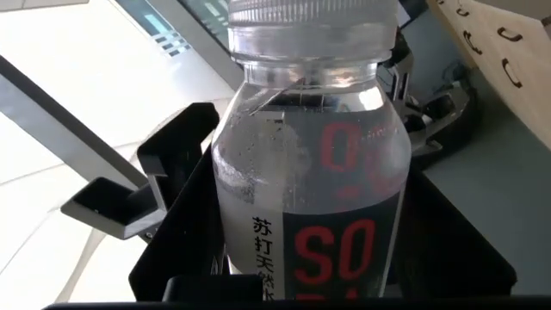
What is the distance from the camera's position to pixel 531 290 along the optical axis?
3.120 ft

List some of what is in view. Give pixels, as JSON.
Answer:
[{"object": "bottle", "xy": [310, 128]}]

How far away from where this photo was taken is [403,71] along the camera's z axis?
56.68 inches
